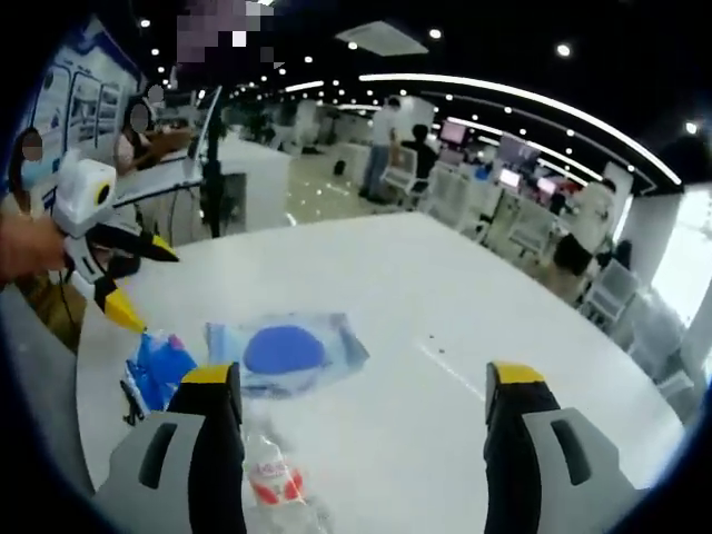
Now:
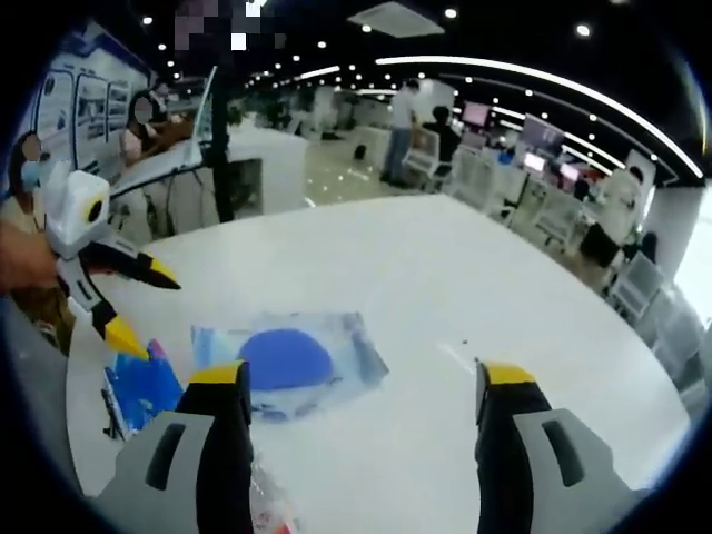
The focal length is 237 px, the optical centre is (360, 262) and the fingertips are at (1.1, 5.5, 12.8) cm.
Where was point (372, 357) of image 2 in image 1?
[355, 346]
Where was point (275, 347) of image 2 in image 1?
[278, 339]
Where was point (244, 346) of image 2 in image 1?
[252, 340]
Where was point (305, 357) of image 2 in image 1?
[302, 347]
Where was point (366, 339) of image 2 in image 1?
[350, 333]
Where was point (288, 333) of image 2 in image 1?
[288, 328]
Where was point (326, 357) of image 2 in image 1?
[320, 346]
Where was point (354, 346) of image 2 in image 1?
[341, 338]
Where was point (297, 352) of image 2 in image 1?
[296, 342]
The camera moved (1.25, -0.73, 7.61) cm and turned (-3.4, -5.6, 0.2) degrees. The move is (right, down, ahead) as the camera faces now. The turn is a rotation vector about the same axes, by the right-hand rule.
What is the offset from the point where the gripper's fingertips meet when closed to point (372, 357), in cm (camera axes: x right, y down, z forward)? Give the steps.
In image 1: (355, 346)
Lens distortion: too large to triangulate
Depth by eye ≈ 24.6 cm
Right of the camera ≈ 1.3 cm
Down from the camera ≈ 10.5 cm
From the fingertips = (right, down, depth) - fingertips = (1.3, 10.5, 24.6) - (1.1, 5.5, 12.8) = (0.2, 5.0, 11.8) cm
Is that point where the fingertips would close? no
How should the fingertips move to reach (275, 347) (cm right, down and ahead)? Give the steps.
In image 1: (278, 339)
Lens distortion: small
Without the rotation = (278, 339) rotated by (3.4, 5.6, -0.2) degrees = (305, 322)
Disparity in x = 305 - 275 = 30 px
Pixels from centre = 305 - 360 = -55 px
Depth = (focal length · move right - pixels from centre · move ahead) / disparity = (237 · 1.25 - (-55) · 7.61) / 30 = (296.25 - (-418.55)) / 30 = 714.8 / 30 = 23.8 cm
Right of the camera ≈ -9.4 cm
Down from the camera ≈ 9.4 cm
From the fingertips = (right, down, depth) - fingertips = (-9.4, 9.4, 23.8) - (1.1, 5.5, 12.8) = (-10.5, 3.9, 11.0) cm
Is that point where the fingertips would close? no
